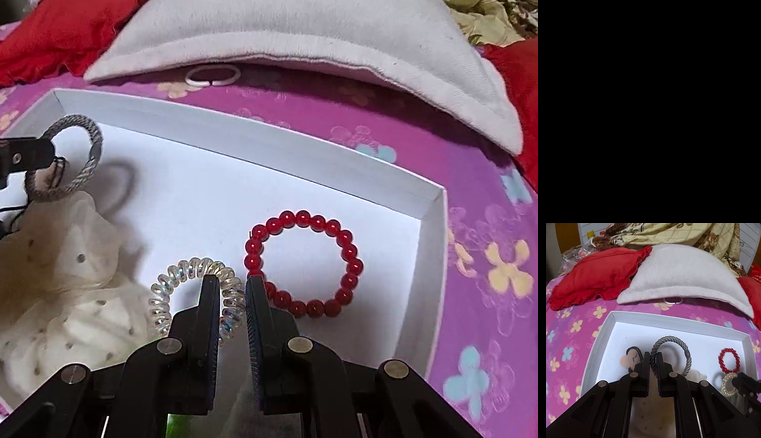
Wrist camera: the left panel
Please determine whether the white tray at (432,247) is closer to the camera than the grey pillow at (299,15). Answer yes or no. Yes
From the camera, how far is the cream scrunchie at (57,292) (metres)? 0.125 m
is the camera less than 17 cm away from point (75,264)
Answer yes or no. Yes
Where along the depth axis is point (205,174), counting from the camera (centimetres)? 20.8 cm
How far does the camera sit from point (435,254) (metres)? 0.152 m
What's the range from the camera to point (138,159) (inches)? 8.5 in
